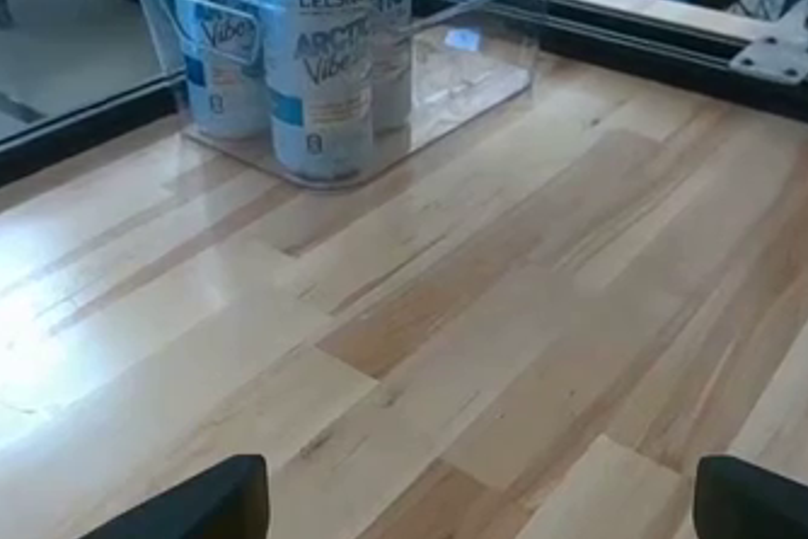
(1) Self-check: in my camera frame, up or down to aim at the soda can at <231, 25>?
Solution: up
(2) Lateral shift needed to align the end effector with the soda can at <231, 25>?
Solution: 0.119 m left
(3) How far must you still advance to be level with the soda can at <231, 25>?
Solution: 0.379 m
